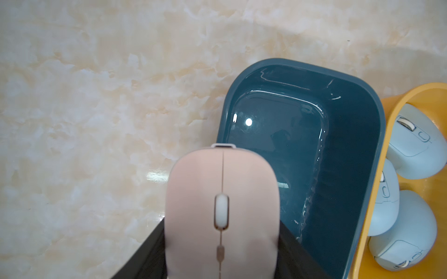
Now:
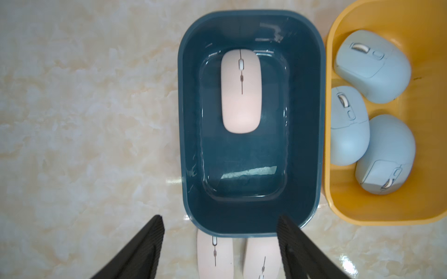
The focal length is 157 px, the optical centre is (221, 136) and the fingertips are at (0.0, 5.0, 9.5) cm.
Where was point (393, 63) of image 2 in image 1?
[435, 147]
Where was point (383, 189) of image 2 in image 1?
[397, 267]
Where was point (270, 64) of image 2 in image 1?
[309, 115]
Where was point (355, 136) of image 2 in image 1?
[385, 212]
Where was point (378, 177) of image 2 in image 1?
[395, 256]
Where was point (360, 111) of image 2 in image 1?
[394, 189]
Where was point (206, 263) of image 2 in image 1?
out of view
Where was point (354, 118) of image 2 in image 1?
[388, 196]
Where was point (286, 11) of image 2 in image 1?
[356, 78]
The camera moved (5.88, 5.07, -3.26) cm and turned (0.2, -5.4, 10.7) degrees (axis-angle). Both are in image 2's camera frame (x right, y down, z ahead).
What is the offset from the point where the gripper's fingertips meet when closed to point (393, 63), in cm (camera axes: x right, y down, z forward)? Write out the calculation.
Same point in image 1: (435, 147)
Lens distortion: small
Without the rotation = (435, 147) rotated by (-0.2, 5.4, -10.7) degrees = (482, 102)
Parallax in x = 482 − 393 = 89 px
Pixels from centre = 482 − 221 = 261 px
Depth = (focal length × move right − pixels from centre × move ahead) ÷ parallax = (157 × 5.88 − 261 × (-3.26)) ÷ 89 = (923.16 − (-850.86)) ÷ 89 = 1774.02 ÷ 89 = 19.9 cm
Right of the camera ≈ 21.8 cm
Down from the camera ≈ -8.7 cm
From the fingertips = (right, down, depth) − fingertips = (21.8, -8.7, 19.9) − (0.0, 5.0, 9.5) = (21.8, -13.7, 10.4) cm
Between the fingers? no
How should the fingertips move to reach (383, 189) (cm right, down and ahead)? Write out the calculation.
Same point in image 1: (397, 267)
Lens distortion: small
Without the rotation = (397, 267) rotated by (-0.2, 5.4, -10.7) degrees = (461, 244)
Parallax in x = 461 − 383 = 78 px
Pixels from centre = 461 − 221 = 240 px
Depth = (focal length × move right − pixels from centre × move ahead) ÷ parallax = (157 × 5.88 − 240 × (-3.26)) ÷ 78 = (923.16 − (-782.4)) ÷ 78 = 1705.56 ÷ 78 = 21.9 cm
Right of the camera ≈ 22.7 cm
Down from the camera ≈ 6.9 cm
From the fingertips = (right, down, depth) − fingertips = (22.7, 6.9, 21.9) − (0.0, 5.0, 9.5) = (22.7, 1.9, 12.4) cm
Between the fingers? no
